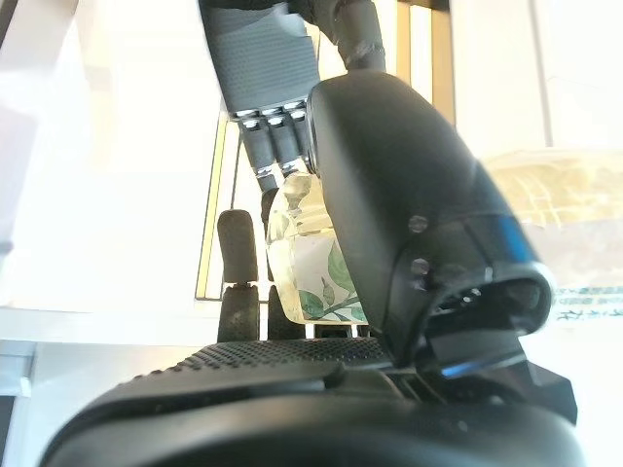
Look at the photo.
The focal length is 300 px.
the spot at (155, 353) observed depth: 9.4 in
